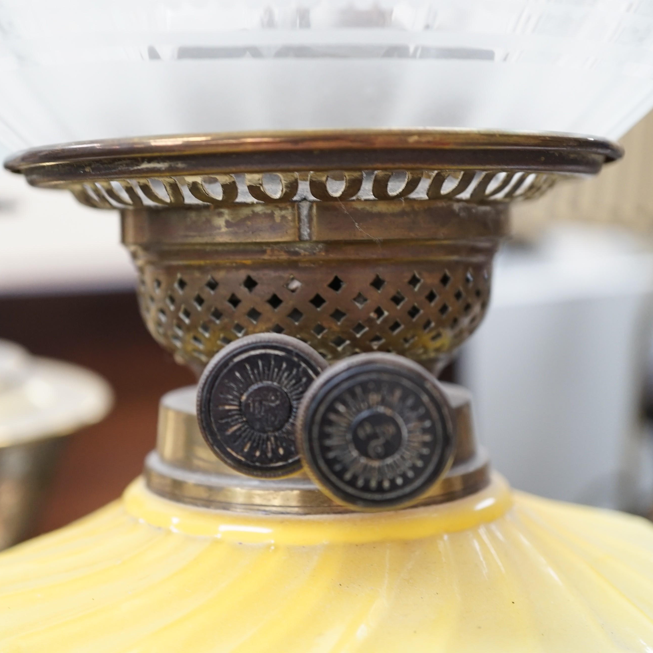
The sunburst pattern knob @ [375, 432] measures 1.0 inches across.
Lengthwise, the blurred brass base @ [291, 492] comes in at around 2.5 inches.
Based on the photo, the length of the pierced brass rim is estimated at 3.9 inches.
